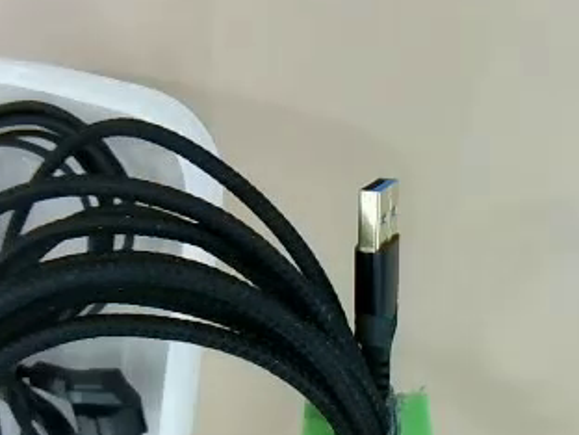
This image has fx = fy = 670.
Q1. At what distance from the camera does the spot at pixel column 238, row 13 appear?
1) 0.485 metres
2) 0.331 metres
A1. 2)

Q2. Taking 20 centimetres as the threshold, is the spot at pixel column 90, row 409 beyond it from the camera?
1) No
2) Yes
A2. 2)

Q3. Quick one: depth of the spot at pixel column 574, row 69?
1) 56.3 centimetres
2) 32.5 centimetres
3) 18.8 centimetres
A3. 2)

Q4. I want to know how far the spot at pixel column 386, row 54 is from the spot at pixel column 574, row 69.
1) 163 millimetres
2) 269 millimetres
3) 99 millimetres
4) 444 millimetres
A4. 3)

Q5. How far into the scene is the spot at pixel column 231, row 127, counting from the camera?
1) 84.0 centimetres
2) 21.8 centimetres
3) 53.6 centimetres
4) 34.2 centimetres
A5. 4)

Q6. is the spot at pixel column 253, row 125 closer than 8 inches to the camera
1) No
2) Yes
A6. 1)

